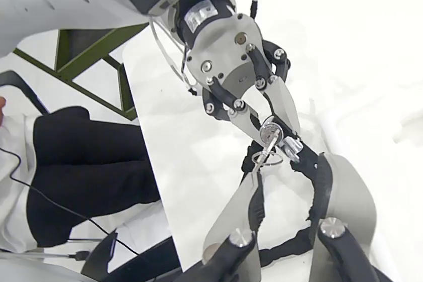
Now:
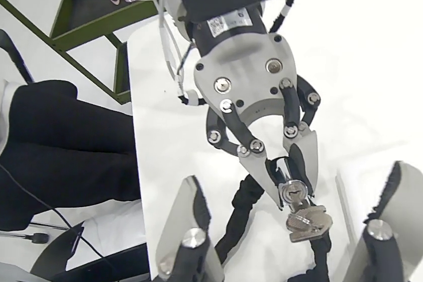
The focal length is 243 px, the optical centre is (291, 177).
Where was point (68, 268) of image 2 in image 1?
[110, 270]
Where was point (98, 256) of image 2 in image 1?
[134, 254]
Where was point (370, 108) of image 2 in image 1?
[343, 63]
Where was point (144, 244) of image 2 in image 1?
[170, 237]
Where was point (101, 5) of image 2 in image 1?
[94, 31]
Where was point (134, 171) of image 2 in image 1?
[152, 173]
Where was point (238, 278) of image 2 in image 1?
hidden
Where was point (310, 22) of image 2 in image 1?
out of view
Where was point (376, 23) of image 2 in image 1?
out of view
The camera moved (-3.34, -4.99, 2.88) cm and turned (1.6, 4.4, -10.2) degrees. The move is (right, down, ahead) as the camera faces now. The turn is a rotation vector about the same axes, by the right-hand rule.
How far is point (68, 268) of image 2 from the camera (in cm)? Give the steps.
Same point in image 1: (110, 270)
Lens distortion: too large to triangulate
Depth by eye ≈ 60.6 cm
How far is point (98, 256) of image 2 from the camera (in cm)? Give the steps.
Same point in image 1: (134, 254)
Lens distortion: too large to triangulate
Depth by eye ≈ 59.7 cm
